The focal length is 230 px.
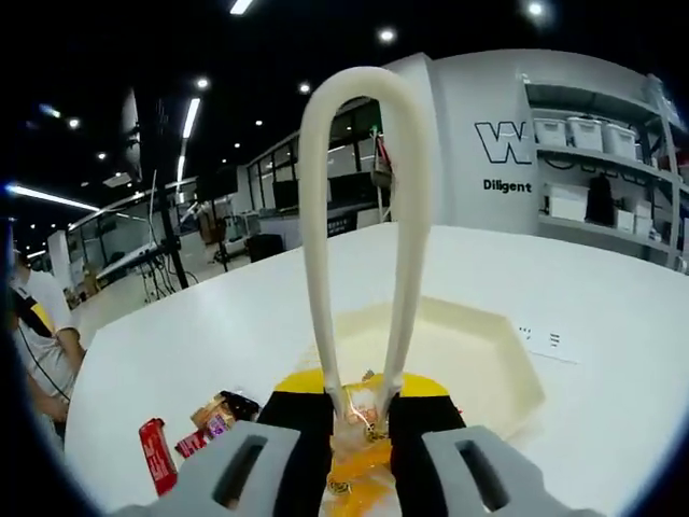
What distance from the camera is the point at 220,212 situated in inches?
146.49

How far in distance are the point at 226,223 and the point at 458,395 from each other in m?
4.572

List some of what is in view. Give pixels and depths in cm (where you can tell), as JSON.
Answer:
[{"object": "cream container", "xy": [490, 361], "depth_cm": 17.7}, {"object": "small gold-wrapped snack", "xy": [362, 418]}, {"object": "person", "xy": [43, 323]}]

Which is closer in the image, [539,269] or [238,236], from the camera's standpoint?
[539,269]

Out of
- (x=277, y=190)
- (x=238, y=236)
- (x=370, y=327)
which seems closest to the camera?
(x=370, y=327)

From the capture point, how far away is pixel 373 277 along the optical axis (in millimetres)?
432

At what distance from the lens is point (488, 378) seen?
0.159 m

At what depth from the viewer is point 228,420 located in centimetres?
13.1

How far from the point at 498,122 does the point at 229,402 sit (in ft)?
8.930

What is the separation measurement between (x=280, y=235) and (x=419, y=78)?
2368mm

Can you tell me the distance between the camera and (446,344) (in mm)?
218

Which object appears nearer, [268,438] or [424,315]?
[268,438]

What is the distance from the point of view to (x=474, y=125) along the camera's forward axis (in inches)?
72.17

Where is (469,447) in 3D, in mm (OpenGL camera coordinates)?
(32, -51, -43)

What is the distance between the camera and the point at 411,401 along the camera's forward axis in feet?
0.238

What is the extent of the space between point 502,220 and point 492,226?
136 millimetres

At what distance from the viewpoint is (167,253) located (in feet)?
2.090

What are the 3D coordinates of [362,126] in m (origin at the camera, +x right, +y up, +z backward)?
(0.089, 2.332, -3.191)
